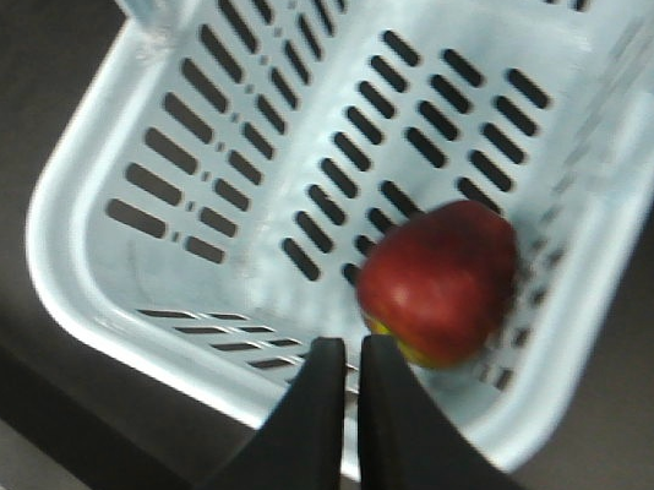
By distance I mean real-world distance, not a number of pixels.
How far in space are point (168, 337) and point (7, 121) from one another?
272mm

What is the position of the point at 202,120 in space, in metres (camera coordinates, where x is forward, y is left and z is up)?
(0.286, 0.057, 0.058)

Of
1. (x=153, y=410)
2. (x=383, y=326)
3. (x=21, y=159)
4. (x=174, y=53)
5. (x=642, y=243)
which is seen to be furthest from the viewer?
(x=21, y=159)

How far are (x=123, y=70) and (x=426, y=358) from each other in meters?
0.17

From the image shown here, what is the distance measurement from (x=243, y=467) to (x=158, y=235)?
23.1cm

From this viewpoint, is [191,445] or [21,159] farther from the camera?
[21,159]

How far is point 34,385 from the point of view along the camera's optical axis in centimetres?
36.1

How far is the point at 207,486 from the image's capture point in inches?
2.84

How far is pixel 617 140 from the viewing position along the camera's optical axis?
8.64 inches

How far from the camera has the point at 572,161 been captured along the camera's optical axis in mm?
317

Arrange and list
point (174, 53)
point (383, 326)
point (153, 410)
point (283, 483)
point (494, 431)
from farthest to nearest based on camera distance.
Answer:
point (153, 410) → point (383, 326) → point (174, 53) → point (494, 431) → point (283, 483)

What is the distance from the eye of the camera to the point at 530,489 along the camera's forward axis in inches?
12.32

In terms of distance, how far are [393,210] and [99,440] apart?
0.21 metres

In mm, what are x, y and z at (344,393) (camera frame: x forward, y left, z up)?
(100, -3, -24)

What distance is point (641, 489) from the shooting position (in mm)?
303

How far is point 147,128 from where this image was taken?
251 mm

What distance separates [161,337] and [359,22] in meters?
0.23

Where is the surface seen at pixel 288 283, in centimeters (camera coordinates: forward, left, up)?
(35.3, 2.1, -2.2)

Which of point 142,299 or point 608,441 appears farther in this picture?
point 608,441

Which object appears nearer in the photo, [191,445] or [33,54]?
[191,445]

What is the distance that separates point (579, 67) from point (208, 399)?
0.28 meters

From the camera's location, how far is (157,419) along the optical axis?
361 millimetres

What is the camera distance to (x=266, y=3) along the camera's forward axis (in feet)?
1.00
